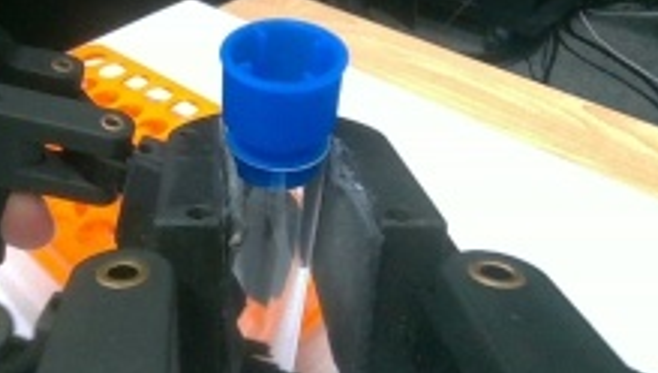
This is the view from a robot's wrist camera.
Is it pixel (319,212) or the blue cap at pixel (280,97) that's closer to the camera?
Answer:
the blue cap at pixel (280,97)
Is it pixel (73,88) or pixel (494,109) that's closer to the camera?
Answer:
pixel (73,88)
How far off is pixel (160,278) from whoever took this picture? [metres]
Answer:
0.067 m
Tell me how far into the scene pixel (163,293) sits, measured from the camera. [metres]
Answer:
0.065 m
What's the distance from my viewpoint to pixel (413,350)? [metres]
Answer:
0.084 m
